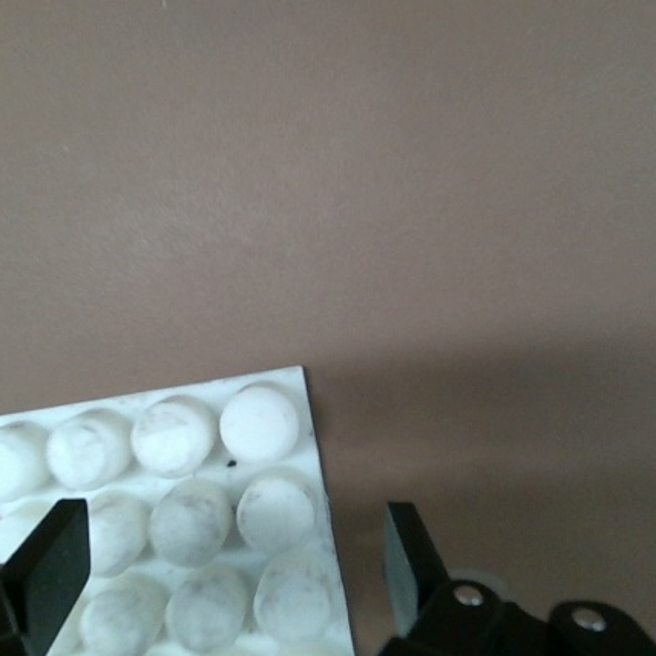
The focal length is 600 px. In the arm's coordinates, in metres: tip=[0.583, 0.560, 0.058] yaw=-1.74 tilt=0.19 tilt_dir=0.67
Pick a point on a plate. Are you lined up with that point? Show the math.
Plate: at (170, 535)
Going straight down, the gripper lands at: (265, 478)
Offset right in the picture ≈ -0.031 m
Offset up in the picture ≈ -0.017 m
Picture right, in the arm's axes = (cos(yaw), sin(yaw)) = (cos(-1.74), sin(-1.74)) = (-0.168, -0.986)
Picture up, in the arm's axes = (-sin(yaw), cos(yaw)) = (0.986, -0.168)
Move = offset right × picture right + offset up × picture up = -0.031 × (-0.168, -0.986) + (-0.017) × (0.986, -0.168) = (-0.012, 0.033) m
Goal = tip + move = (0.583, 0.560) + (-0.012, 0.033) = (0.571, 0.593) m
Distance to move = √((-0.012)² + 0.033²) = 0.035 m
Lined up (within 0.02 m)? 0.035 ≥ 0.02, so no
